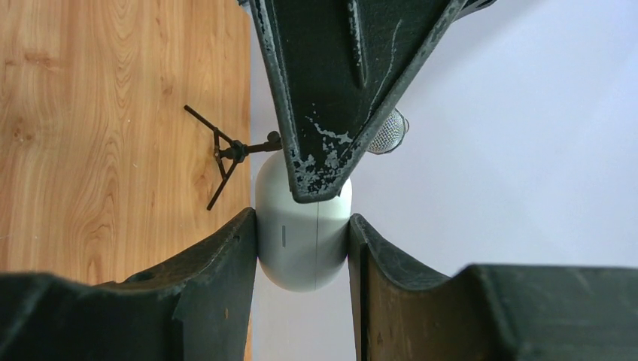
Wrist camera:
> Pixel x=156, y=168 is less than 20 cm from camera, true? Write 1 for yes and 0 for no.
0
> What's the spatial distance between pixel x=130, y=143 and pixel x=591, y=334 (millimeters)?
Approximately 525 mm.
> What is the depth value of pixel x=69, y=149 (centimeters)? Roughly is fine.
Approximately 38 cm.
